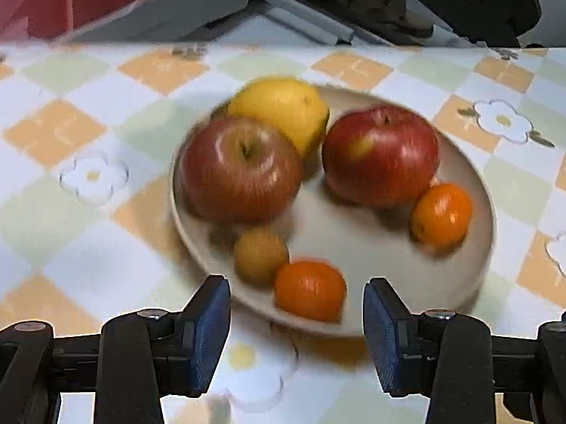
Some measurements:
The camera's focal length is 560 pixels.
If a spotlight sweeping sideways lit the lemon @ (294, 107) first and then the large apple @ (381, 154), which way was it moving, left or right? Right
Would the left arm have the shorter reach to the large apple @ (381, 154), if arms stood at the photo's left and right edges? No
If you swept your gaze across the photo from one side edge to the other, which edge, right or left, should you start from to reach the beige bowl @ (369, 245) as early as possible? Right
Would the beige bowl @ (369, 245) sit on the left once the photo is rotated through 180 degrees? Yes
